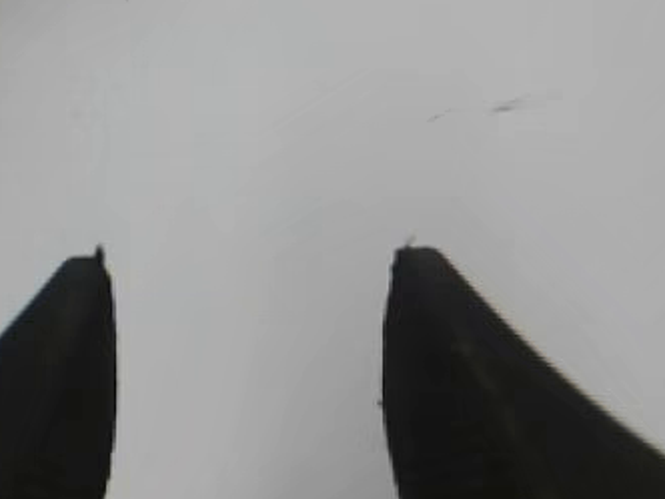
distance camera to point (609, 139) - 0.367 meters
distance camera to point (313, 61) - 0.383 meters
distance camera to point (57, 395) - 0.089 meters
distance camera to point (289, 143) - 0.367 meters
